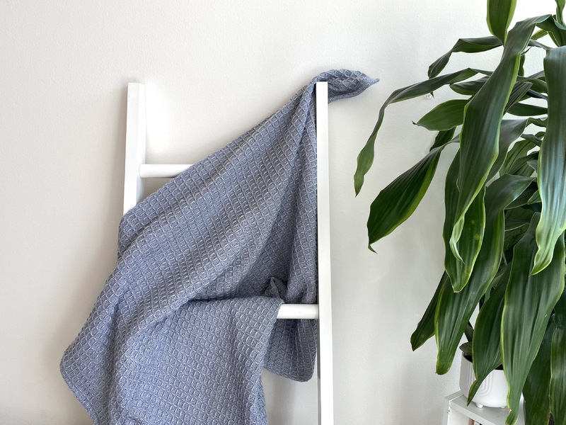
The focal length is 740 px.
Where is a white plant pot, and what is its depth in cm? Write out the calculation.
Location: (487, 388)
Edges: (460, 370), (506, 401)
Apparent size = √((506 - 460)² + (401 - 370)²) = 55 px
True size ≈ 12.8 cm
Distance from the camera = focal length × true size / apparent size = 740 × 12.8 / 55 = 172.2 cm
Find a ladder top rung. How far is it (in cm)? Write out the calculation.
Location: (161, 170)
Edges: (138, 172), (192, 164)
Apparent size = √((192 - 138)² + (172 - 164)²) = 55 px
True size ≈ 13.6 cm
Distance from the camera = focal length × true size / apparent size = 740 × 13.6 / 55 = 183.0 cm
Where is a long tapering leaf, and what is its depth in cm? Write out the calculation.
Location: (486, 124)
Edges: (454, 253), (520, 22)
Apparent size = √((520 - 454)² + (253 - 22)²) = 240 px
True size ≈ 43.2 cm
Distance from the camera = focal length × true size / apparent size = 740 × 43.2 / 240 = 133.2 cm
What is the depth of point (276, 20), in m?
1.86
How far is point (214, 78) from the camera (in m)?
1.89
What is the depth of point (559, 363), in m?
1.42
